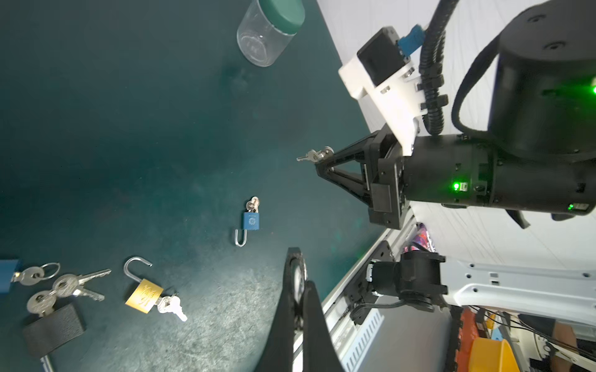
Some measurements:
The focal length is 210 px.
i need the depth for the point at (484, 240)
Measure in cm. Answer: 57.0 cm
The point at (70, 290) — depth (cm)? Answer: 19.6 cm
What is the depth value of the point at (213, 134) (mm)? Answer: 324 mm
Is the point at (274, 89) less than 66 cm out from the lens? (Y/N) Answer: Y
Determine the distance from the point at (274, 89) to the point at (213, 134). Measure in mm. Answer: 171 mm
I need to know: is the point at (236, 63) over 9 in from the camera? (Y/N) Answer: Y
